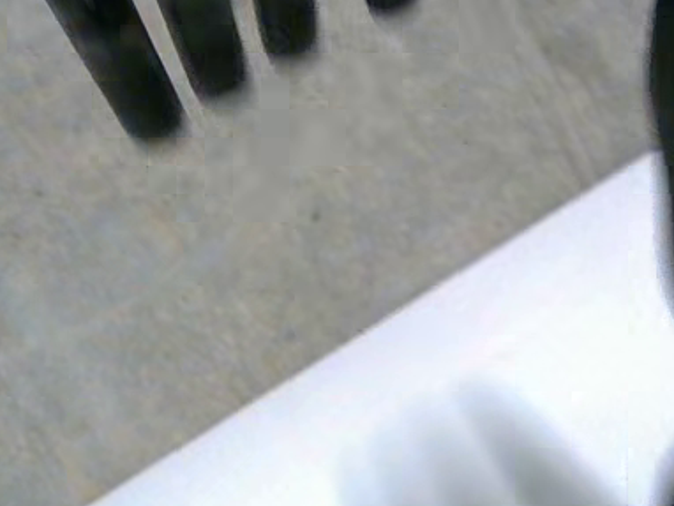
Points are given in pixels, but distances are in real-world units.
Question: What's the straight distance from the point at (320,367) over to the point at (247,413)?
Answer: 6.6 centimeters.

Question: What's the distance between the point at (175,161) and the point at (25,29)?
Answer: 13.2 centimeters.

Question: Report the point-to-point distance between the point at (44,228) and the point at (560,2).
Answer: 42.2 centimeters.

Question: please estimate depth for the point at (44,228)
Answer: 52.4 centimeters.

